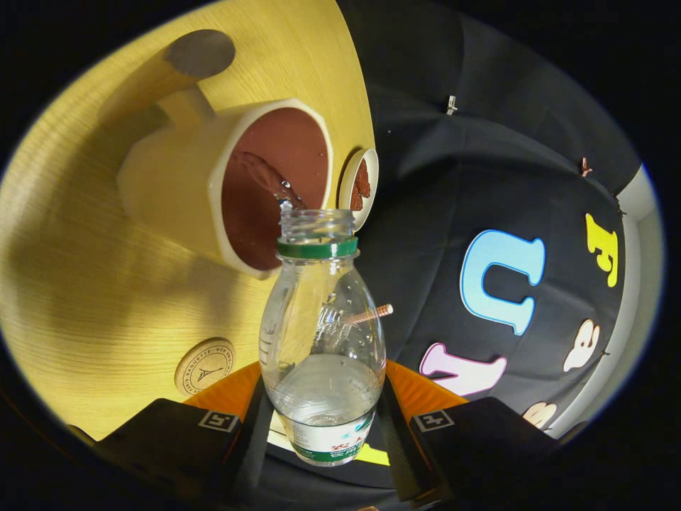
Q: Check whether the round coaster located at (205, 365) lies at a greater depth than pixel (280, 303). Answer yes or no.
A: yes
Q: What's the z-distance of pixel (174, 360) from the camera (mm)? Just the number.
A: 150
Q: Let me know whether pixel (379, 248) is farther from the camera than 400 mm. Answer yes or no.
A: yes
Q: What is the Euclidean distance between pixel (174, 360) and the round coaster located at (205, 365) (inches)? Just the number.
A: 1.7
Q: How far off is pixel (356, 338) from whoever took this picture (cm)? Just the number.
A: 8.9
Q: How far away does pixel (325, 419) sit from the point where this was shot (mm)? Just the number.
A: 84
